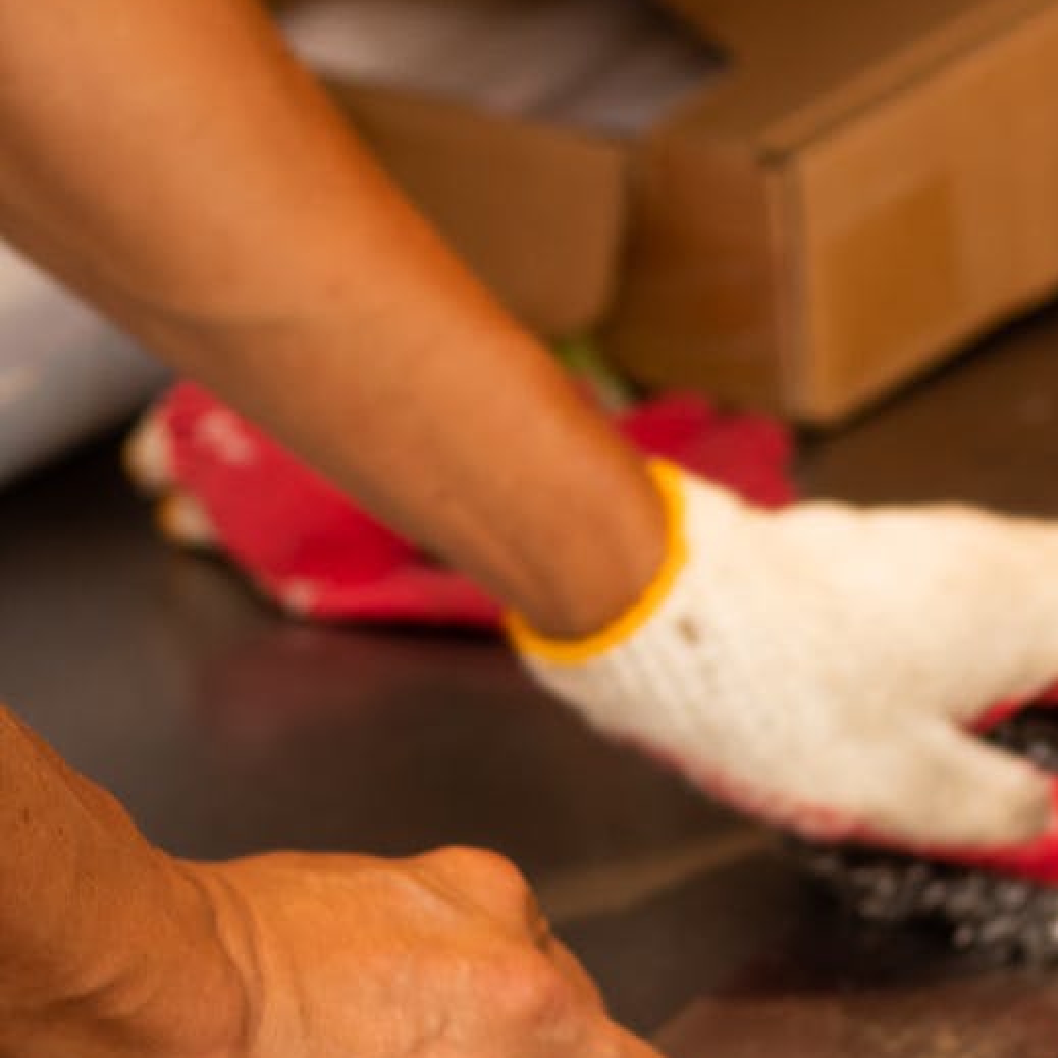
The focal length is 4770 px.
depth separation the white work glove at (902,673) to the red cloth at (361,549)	7.3 inches
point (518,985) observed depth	38.0 inches
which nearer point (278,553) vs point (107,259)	point (107,259)
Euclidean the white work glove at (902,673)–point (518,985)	6.2 inches
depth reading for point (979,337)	54.2 inches
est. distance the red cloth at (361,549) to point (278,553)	0.9 inches
